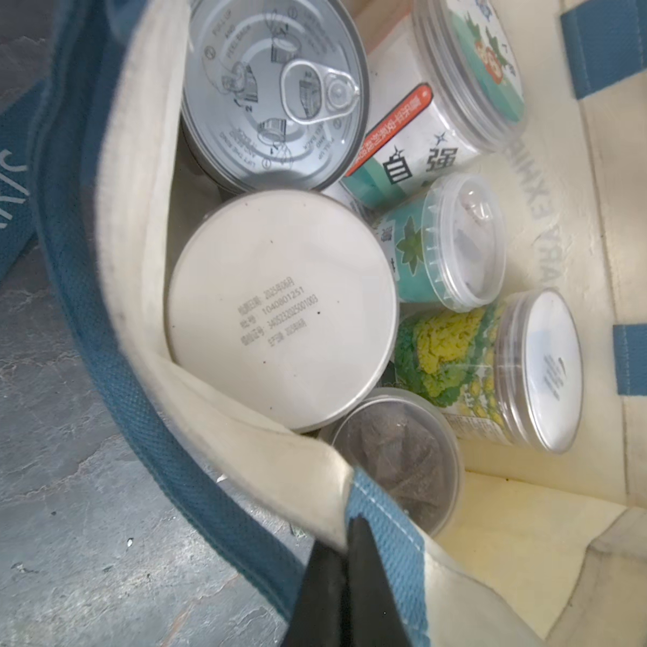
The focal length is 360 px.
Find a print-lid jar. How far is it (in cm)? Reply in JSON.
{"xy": [472, 71], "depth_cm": 15.4}
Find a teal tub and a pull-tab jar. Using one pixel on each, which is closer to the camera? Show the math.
Teal tub: pixel (448, 241), depth ≈ 18.1 cm
Pull-tab jar: pixel (274, 95), depth ≈ 13.8 cm
Comparison: 13.8 < 18.1
Closer: pull-tab jar
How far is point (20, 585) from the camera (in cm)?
18.6
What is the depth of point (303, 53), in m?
0.14
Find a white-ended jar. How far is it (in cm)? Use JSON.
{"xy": [281, 308], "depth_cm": 12.8}
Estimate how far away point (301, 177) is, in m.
0.15
